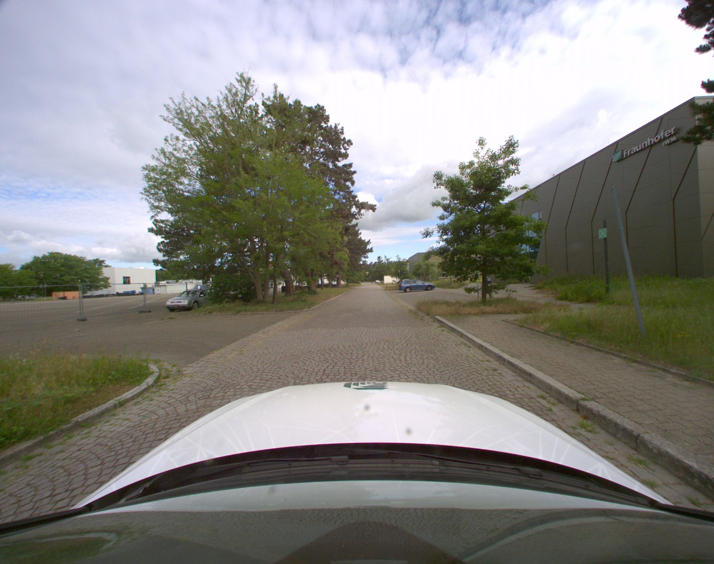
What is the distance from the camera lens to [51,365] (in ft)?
15.3

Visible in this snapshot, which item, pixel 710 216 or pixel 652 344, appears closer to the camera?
pixel 652 344

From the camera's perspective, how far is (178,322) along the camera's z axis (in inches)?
503

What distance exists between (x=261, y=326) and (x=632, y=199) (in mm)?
23792

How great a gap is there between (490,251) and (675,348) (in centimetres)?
646

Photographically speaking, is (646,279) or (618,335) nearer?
(618,335)

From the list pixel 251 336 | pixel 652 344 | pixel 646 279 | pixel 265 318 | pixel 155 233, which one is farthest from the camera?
pixel 155 233

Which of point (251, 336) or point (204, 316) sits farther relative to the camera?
point (204, 316)

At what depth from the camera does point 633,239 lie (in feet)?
57.5

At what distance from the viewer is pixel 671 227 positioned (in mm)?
15250

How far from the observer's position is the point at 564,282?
18.4 m

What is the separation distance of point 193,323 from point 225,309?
3.50 metres

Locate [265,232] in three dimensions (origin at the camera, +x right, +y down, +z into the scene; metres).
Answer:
(-4.93, -2.41, 13.71)

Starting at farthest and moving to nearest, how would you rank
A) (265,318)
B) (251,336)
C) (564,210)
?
(564,210) → (265,318) → (251,336)

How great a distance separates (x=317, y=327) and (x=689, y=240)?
20297 mm

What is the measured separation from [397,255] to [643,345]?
40.7 metres

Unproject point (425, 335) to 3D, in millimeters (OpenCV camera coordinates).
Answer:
(1756, 1488, 7388)

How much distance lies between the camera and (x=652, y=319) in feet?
15.5

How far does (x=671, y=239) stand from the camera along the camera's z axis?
15.3m

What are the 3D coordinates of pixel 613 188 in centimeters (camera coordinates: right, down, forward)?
(449, -163, 478)

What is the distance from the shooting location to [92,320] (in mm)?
14912

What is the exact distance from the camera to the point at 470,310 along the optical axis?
10040 mm

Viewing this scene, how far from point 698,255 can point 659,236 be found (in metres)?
2.21
